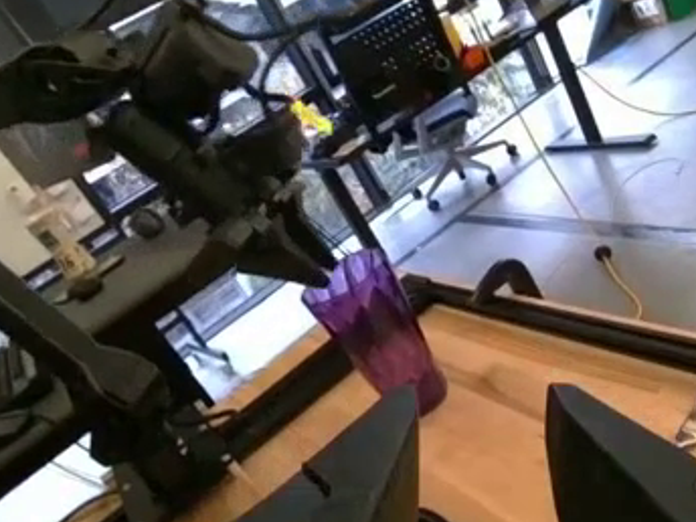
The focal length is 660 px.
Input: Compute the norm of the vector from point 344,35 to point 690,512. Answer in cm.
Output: Straight line: 245.6cm.
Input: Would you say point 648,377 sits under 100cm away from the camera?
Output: Yes
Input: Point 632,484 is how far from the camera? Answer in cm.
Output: Its depth is about 6.7cm.
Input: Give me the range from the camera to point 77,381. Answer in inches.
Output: Approximately 26.7in.
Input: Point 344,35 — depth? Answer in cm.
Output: It's about 237.6cm away.
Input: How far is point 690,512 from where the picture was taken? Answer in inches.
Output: Close to 2.3in.
